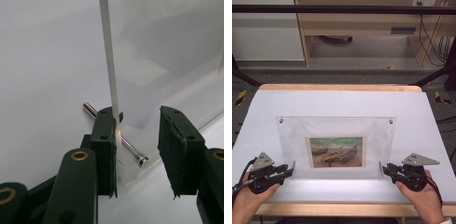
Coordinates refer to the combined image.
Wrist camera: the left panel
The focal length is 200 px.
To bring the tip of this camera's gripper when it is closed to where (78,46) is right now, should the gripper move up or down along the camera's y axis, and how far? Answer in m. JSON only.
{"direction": "up", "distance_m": 0.074}

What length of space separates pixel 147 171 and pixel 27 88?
117 millimetres

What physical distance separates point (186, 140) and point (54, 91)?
5.00 inches

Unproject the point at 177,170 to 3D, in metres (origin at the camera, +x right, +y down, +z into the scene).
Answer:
(0.026, 0.023, 0.080)

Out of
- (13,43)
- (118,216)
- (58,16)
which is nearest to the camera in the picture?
(118,216)

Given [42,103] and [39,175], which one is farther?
[42,103]

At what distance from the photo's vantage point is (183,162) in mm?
76

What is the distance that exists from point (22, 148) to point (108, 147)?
9.3cm

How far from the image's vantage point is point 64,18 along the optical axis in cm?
22.7

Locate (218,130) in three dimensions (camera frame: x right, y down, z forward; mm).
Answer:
(92, 16, 172)

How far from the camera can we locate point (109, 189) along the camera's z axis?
0.08 meters

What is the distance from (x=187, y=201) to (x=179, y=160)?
0.07 m

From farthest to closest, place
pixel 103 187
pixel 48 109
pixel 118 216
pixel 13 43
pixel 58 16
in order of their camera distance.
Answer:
pixel 58 16
pixel 13 43
pixel 48 109
pixel 118 216
pixel 103 187

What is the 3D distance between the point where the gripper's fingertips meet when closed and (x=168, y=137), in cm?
2.9

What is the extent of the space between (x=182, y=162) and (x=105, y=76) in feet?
0.41

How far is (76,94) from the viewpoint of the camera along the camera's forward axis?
172 mm

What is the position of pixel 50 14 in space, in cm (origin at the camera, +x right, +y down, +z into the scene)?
(-6.8, -10.9, 22.8)

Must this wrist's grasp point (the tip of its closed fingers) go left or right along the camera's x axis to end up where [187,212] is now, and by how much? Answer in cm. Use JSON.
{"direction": "right", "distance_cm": 3.7}

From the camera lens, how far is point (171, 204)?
132 mm

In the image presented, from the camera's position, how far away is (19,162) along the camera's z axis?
137 mm

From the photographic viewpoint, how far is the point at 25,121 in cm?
15.4

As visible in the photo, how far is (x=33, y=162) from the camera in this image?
5.44 inches

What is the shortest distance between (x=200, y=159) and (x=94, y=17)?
0.21 meters

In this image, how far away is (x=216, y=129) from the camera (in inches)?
6.78

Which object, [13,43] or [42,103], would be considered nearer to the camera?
[42,103]

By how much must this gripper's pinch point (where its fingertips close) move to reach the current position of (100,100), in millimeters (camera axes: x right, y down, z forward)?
(-22, -17, 58)
